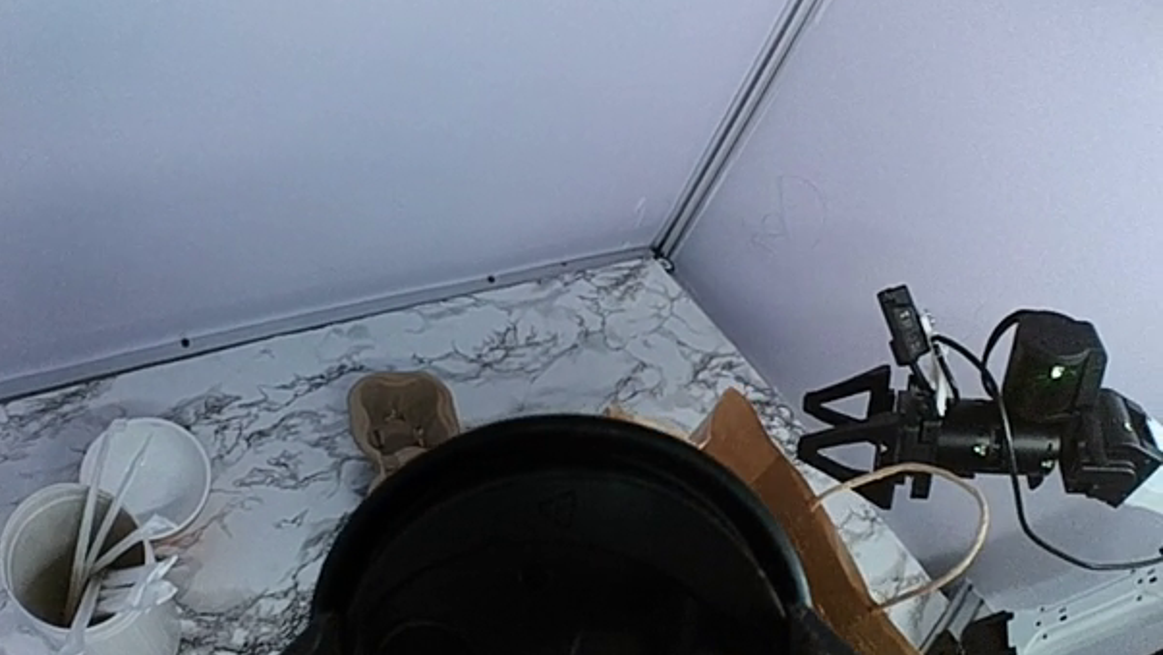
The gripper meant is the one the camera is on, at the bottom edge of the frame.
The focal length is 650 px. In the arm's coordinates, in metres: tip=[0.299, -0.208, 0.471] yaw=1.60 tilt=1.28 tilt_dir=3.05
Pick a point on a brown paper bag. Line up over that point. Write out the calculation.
Brown paper bag: at (731, 435)
Where the gripper would land: (562, 647)
Gap right in the image ≈ 0.170 m
Gap up in the image ≈ 0.195 m
Image right, in the arm's axes = (cos(yaw), sin(yaw)) = (cos(1.60), sin(1.60)) = (-0.029, 1.000)
Image up, in the arm's axes = (-sin(yaw), cos(yaw)) = (-1.000, -0.029)
Move = gap right * image right + gap up * image up = 0.170 * (-0.029, 1.000) + 0.195 * (-1.000, -0.029) = (-0.200, 0.164) m
Target = tip + move = (0.299, -0.208) + (-0.200, 0.164) = (0.099, -0.044) m
Length of the move = sqrt((-0.200)^2 + 0.164^2) = 0.259 m
Lined up before the move (within 0.02 m)? 0.259 >= 0.02, so no
